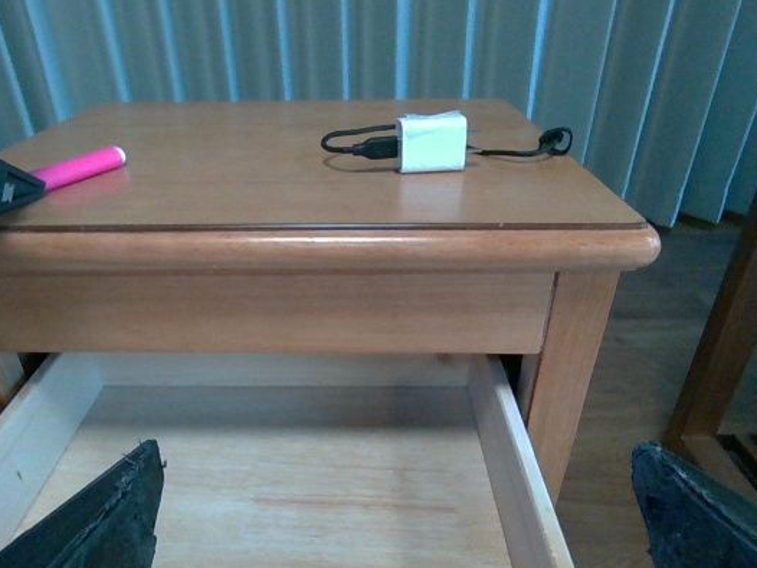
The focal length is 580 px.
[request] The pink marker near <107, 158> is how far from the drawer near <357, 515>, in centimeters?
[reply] Straight line: 31.5 cm.
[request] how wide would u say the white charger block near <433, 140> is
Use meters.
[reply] Approximately 0.046 m.
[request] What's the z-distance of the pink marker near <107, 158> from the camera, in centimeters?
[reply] The pink marker near <107, 158> sits about 42.0 cm away.
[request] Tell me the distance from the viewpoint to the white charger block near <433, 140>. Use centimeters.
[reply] Somewhere near 39.6 cm.
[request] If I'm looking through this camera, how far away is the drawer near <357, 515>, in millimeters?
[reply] Looks like 398 mm.
